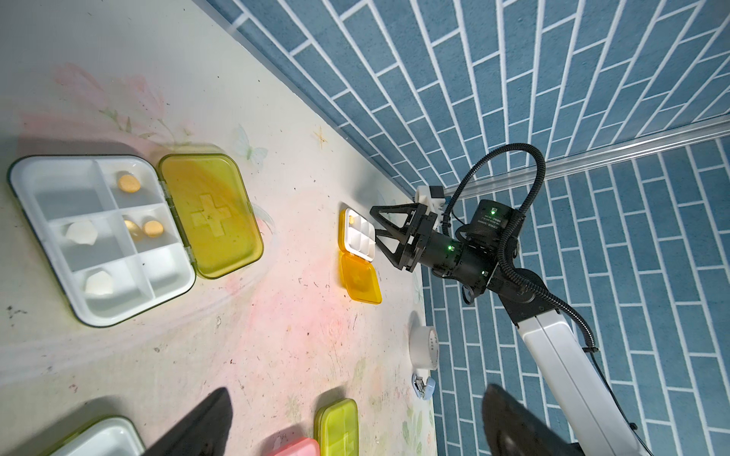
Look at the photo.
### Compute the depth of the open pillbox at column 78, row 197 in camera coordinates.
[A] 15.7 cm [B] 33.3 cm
A

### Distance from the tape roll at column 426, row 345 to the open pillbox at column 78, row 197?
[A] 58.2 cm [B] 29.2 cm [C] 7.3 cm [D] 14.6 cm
A

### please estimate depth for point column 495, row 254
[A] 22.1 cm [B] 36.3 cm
B

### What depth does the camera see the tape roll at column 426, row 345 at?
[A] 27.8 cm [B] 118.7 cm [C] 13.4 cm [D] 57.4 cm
D

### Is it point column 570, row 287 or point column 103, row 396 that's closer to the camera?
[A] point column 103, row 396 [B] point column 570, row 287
A

